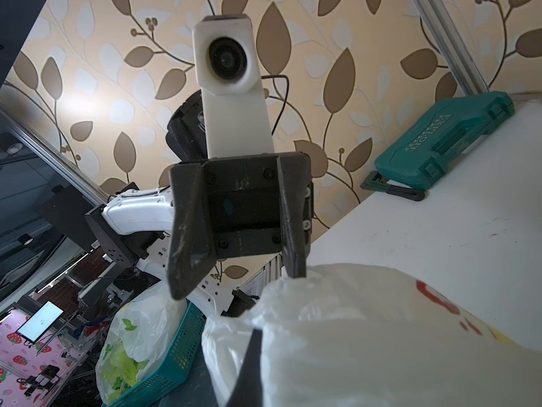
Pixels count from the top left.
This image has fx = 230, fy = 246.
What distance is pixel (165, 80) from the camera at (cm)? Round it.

around 63 cm

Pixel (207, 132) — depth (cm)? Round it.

around 17 cm

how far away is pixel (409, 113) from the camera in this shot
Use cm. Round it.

around 65 cm

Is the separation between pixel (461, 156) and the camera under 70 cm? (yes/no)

yes

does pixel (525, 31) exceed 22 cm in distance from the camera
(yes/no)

yes

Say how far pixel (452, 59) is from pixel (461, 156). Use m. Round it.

around 0.28 m

